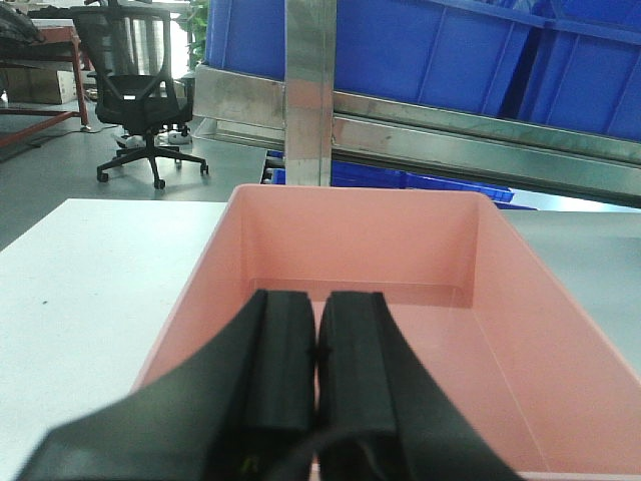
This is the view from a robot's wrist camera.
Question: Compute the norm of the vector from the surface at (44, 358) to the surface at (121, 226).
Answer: about 9.1 inches

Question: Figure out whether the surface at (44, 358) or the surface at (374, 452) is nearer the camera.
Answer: the surface at (374, 452)

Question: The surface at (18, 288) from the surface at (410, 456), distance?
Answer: about 19.8 inches

